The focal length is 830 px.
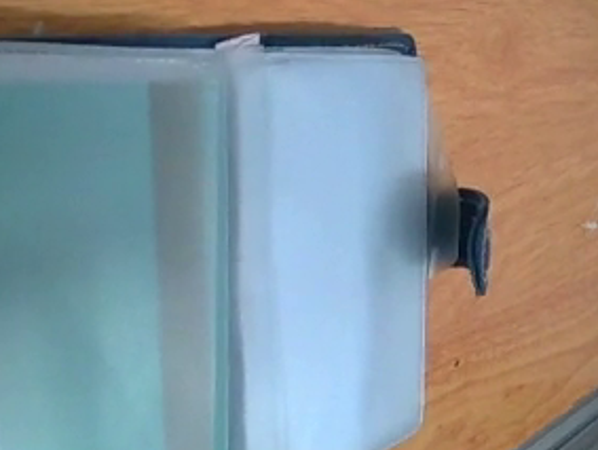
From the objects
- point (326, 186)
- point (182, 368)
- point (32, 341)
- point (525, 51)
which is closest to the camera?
point (32, 341)

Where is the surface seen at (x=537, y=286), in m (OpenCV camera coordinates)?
(0.085, 0.022, 0.299)

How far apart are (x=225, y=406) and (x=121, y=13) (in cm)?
7.8

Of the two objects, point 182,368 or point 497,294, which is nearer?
point 182,368

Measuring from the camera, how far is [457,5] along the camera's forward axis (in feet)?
0.77

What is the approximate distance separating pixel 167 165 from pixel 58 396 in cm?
4.4

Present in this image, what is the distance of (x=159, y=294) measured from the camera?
0.15 metres

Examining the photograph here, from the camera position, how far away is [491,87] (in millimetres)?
255

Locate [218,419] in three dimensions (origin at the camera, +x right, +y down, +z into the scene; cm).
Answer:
(-1.6, 3.9, 16.4)

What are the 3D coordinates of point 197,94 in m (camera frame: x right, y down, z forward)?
(-0.019, -0.024, 0.152)

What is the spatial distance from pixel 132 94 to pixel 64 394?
5.0cm

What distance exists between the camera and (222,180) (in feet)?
0.52

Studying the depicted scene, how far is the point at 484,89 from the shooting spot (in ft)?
0.82

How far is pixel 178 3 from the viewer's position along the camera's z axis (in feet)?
0.52

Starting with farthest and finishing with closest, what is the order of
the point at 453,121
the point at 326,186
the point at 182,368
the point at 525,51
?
1. the point at 525,51
2. the point at 453,121
3. the point at 326,186
4. the point at 182,368

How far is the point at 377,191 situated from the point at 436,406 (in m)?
0.09

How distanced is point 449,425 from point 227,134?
5.61 inches

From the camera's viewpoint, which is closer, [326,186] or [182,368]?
[182,368]

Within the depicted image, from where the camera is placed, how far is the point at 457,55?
0.24 m

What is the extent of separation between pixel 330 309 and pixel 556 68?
0.15 metres

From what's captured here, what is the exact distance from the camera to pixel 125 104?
13.6 cm

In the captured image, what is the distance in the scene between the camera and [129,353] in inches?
5.56

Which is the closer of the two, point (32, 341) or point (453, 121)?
point (32, 341)
